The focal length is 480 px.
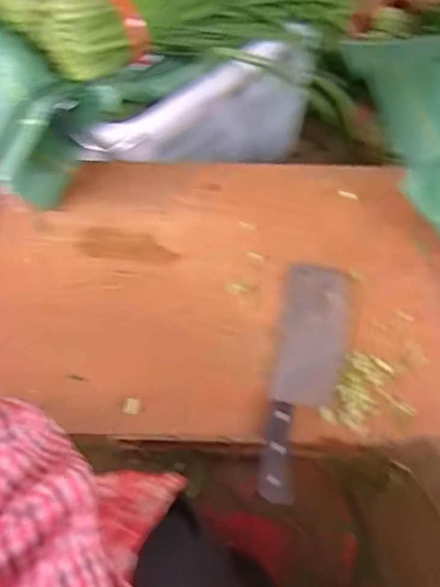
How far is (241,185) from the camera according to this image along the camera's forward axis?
635mm

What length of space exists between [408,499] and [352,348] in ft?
1.09

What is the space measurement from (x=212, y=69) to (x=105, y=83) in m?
0.14

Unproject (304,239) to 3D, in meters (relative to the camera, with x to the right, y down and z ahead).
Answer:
(0.107, -0.068, 0.596)

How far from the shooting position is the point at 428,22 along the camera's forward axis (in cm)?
106.6

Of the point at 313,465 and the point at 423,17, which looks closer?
the point at 313,465

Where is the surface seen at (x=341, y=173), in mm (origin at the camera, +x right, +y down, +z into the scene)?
(168, -166, 650)

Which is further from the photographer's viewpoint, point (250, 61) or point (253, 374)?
point (250, 61)

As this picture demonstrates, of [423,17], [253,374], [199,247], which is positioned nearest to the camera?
[253,374]

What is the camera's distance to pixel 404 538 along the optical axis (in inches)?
26.63

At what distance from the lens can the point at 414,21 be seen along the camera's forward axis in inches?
42.01

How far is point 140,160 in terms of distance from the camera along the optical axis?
66.2cm

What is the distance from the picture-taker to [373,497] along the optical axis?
705mm

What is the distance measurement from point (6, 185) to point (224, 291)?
27.1cm

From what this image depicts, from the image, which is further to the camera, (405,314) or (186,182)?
(186,182)

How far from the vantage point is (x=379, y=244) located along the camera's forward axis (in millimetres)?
599

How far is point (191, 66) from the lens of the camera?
61.9 centimetres

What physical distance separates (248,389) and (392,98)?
0.93 meters

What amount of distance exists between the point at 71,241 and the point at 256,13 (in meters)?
0.39

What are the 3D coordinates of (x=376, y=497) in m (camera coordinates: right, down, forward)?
(0.238, 0.311, 0.705)

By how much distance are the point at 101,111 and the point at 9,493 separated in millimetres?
464

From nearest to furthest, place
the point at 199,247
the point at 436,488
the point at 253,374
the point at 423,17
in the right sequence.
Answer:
the point at 253,374 → the point at 199,247 → the point at 436,488 → the point at 423,17

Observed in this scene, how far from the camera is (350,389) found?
20.17 inches
